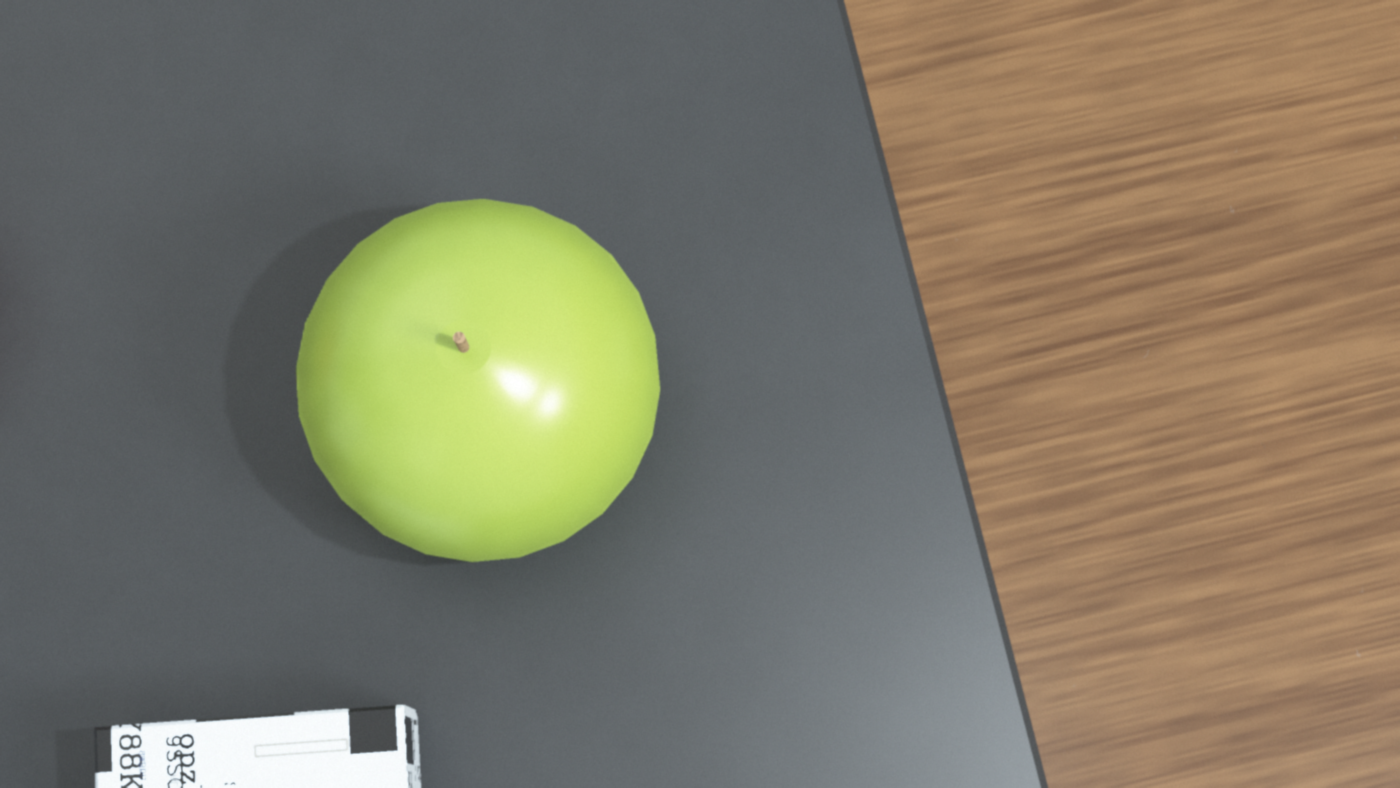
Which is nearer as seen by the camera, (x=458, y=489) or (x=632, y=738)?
(x=458, y=489)

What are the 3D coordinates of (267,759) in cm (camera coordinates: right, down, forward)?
(-9.6, 8.1, 54.7)

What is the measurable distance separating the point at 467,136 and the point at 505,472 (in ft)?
0.379

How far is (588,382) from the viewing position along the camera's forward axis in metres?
0.522

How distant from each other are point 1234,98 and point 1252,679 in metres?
0.342

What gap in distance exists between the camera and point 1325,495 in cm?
141.5

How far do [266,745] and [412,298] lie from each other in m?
0.108

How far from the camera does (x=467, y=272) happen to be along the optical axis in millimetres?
520

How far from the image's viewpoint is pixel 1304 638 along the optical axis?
4.595 feet

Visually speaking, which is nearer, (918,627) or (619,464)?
(619,464)

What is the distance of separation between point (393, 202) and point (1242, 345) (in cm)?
92.0

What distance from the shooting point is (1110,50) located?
4.798ft

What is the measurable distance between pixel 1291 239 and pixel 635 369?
0.982m

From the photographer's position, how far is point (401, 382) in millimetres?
516

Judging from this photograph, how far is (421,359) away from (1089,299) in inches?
37.98

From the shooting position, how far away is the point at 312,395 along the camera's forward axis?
0.531 m

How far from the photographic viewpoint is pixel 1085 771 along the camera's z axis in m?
1.387

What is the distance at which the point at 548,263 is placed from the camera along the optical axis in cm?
52.6

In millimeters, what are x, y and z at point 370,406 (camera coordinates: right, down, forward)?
(-69, 3, 519)

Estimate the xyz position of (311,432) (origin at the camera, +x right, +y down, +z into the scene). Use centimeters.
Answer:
(-8.5, 0.8, 53.6)
